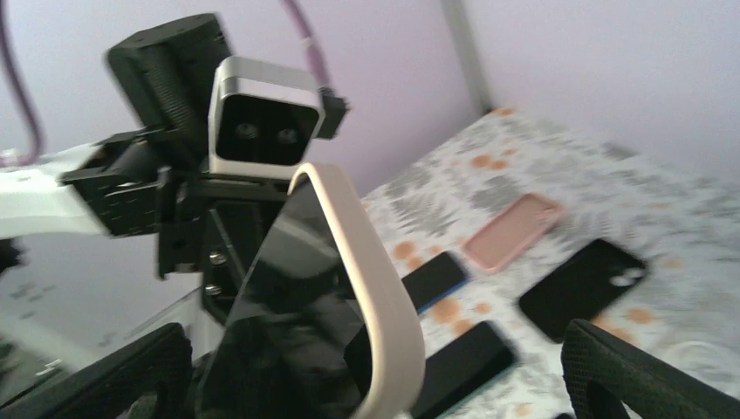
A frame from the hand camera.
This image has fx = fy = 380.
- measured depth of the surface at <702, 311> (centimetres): 39.2
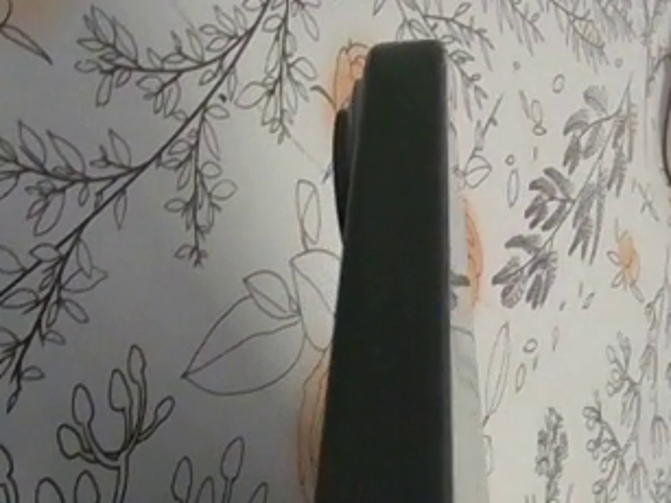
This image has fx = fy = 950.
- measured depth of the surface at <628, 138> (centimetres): 27.5
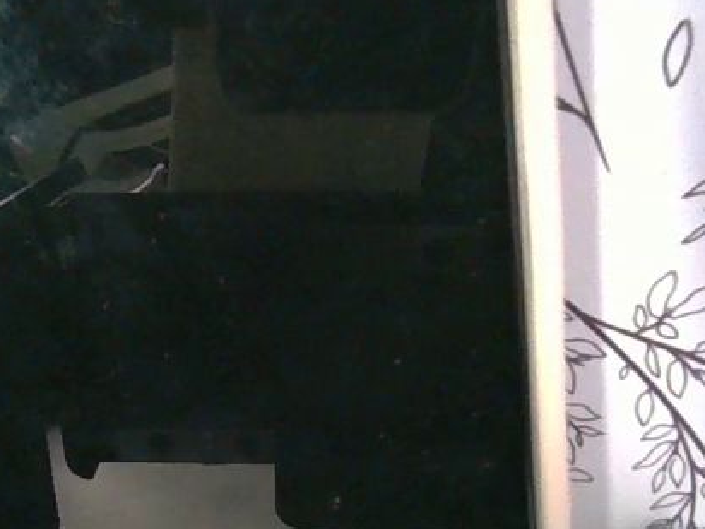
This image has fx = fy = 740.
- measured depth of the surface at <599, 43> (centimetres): 7.3
